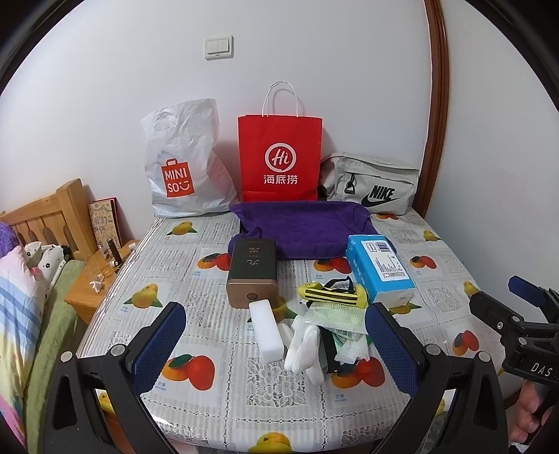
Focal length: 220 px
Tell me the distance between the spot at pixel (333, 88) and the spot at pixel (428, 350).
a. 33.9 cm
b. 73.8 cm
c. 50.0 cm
b.
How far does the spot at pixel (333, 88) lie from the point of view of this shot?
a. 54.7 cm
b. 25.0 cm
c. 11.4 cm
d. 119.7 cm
a.
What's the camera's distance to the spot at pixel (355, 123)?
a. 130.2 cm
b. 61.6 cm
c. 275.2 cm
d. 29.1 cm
b.
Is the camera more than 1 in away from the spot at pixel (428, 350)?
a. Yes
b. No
a.
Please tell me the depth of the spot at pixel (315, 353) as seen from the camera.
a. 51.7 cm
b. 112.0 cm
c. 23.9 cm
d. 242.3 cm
c.
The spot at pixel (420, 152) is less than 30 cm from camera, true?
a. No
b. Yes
a.
